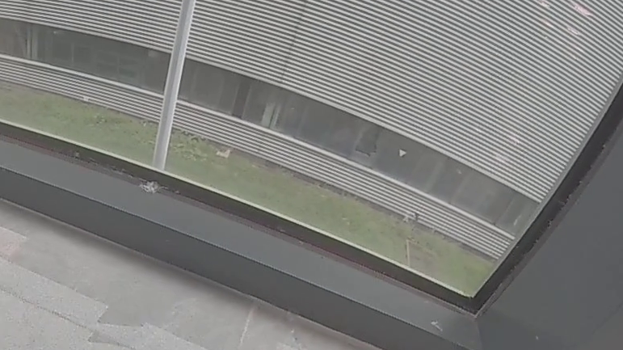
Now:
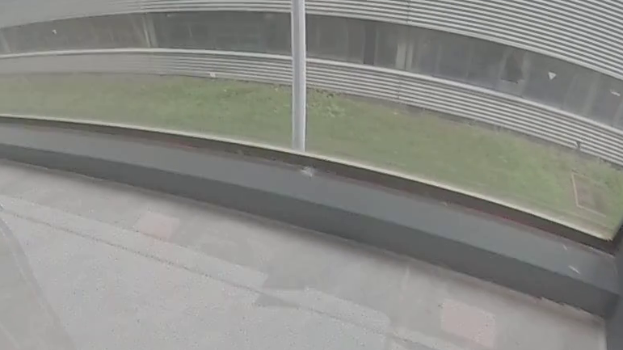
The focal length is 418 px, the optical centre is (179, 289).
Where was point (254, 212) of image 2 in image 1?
[82, 225]
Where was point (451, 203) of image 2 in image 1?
[308, 242]
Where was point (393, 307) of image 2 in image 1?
out of view
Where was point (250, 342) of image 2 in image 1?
out of view
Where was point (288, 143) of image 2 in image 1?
[134, 153]
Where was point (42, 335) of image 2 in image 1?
out of view
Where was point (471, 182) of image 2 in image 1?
[333, 221]
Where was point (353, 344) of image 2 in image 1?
out of view
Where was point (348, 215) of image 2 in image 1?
[191, 241]
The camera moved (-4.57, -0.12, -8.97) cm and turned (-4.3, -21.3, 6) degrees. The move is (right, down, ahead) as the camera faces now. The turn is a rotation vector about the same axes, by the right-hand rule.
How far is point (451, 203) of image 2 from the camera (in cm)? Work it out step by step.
Same point in image 1: (308, 242)
Lens distortion: too large to triangulate
Depth ≈ 47.7 cm
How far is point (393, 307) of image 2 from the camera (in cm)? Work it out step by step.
Same point in image 1: out of view, so can't triangulate
Depth ≈ 45.0 cm
